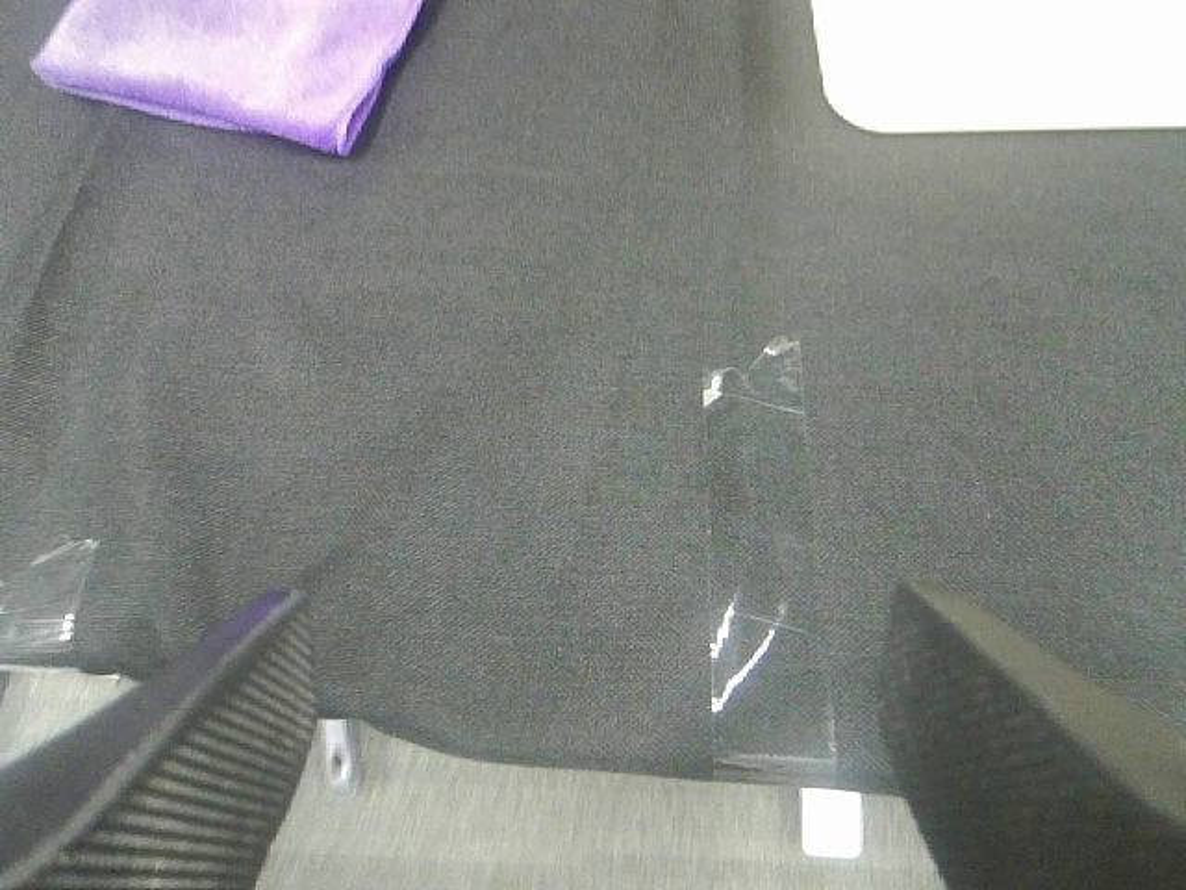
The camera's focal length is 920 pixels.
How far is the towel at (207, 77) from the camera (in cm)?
50.2
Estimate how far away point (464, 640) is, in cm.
36.9
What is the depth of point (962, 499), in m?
0.388
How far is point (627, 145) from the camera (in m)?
0.480
